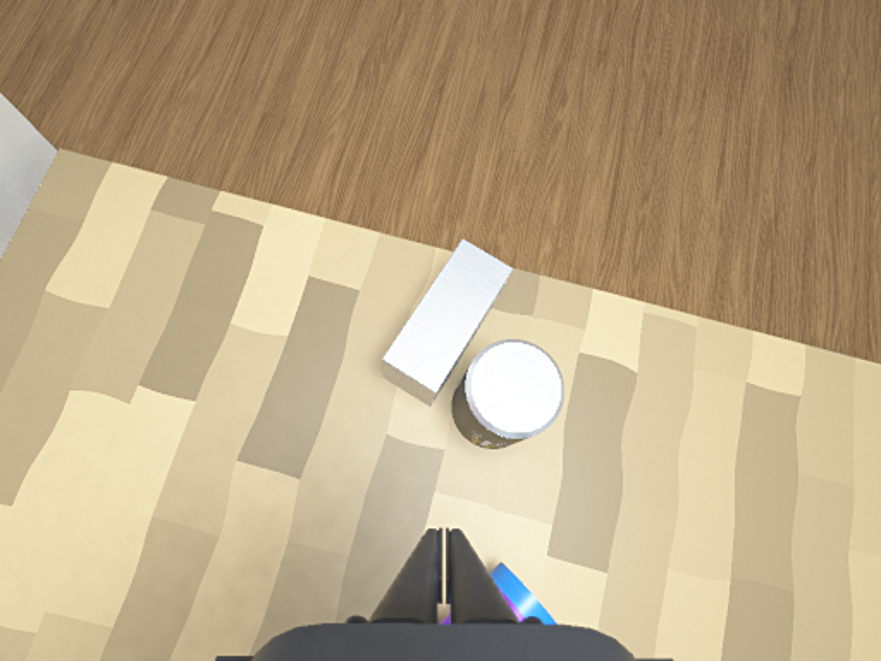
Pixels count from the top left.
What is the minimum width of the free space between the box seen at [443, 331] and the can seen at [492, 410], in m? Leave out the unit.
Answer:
0.01
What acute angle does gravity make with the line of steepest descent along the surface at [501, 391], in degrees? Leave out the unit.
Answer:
90
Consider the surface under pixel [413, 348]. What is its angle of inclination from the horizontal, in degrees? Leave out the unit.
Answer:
0
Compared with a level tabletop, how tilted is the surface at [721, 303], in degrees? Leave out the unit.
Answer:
0
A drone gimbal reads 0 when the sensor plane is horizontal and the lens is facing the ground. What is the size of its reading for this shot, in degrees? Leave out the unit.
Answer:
17
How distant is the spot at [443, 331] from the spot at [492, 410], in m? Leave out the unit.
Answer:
0.08
